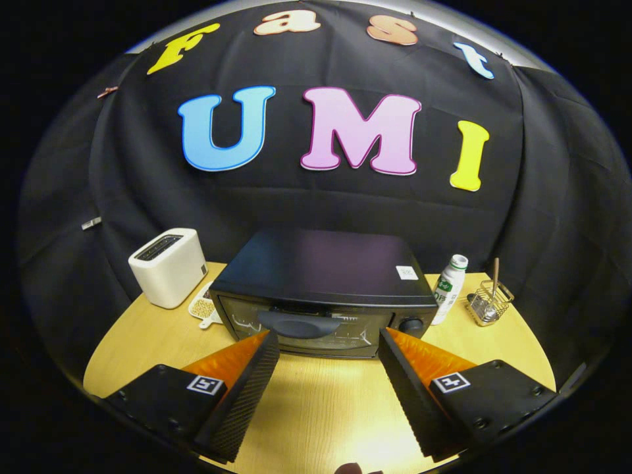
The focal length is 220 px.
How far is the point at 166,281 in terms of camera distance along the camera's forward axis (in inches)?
16.76

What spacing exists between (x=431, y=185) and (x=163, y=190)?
98.5 cm

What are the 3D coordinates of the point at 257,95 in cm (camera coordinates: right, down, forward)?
(-20.1, -52.7, 53.3)

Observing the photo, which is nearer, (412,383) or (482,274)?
(412,383)

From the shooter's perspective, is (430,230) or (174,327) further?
(430,230)

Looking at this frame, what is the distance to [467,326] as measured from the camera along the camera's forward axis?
0.376 m

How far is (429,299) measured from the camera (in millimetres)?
251

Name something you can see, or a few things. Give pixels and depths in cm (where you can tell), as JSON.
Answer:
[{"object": "black cloth wall", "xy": [326, 204], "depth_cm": 73.5}, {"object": "round-edged pale wooden table", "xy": [326, 408]}]

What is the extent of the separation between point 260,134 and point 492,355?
932mm

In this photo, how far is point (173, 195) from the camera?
673 millimetres

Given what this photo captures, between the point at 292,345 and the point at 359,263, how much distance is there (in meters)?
0.200

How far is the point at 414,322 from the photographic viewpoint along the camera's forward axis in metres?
0.246

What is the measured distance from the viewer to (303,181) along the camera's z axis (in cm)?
69.5

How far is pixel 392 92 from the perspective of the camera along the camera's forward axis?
0.532 metres

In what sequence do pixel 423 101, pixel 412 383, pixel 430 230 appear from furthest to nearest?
pixel 430 230, pixel 423 101, pixel 412 383

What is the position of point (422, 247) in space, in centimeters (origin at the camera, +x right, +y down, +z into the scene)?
(43.8, 4.8, 80.9)

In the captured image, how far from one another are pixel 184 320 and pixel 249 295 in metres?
0.312

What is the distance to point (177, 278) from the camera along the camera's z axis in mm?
465
